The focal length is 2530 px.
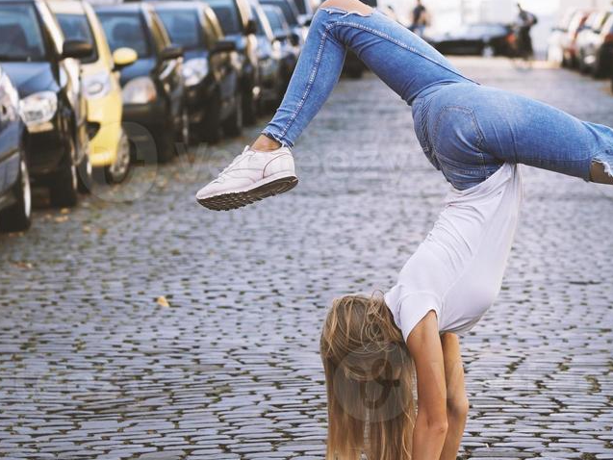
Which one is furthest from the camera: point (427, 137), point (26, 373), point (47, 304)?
point (47, 304)

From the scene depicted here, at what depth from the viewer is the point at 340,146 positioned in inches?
1184

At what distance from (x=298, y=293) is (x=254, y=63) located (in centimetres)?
2040

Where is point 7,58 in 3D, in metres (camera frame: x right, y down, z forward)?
(-2.38, -1.37, 20.34)

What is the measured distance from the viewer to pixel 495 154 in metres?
6.84

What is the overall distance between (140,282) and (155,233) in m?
3.46

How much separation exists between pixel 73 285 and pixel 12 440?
17.9ft

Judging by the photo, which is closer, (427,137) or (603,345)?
(427,137)

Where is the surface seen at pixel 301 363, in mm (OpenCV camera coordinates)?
(-20, 564, 10744)

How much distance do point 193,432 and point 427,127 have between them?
2368mm

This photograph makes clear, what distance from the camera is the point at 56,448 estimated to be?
859 centimetres

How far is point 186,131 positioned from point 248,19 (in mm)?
7493

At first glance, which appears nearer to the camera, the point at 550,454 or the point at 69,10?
the point at 550,454

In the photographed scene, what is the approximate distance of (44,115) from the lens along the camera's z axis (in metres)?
19.2

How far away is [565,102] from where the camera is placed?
4377 cm

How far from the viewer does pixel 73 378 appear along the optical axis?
1037 cm

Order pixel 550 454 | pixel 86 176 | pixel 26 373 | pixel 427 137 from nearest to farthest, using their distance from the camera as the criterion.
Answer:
pixel 427 137
pixel 550 454
pixel 26 373
pixel 86 176

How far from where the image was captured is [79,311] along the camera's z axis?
12.9m

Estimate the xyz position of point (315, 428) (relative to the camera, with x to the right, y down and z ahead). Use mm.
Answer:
(31, 697, 8913)

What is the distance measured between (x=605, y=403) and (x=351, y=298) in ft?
8.84

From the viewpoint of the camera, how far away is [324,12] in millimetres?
6823

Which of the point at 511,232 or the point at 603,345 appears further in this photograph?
the point at 603,345

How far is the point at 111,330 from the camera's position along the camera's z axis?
39.6 ft
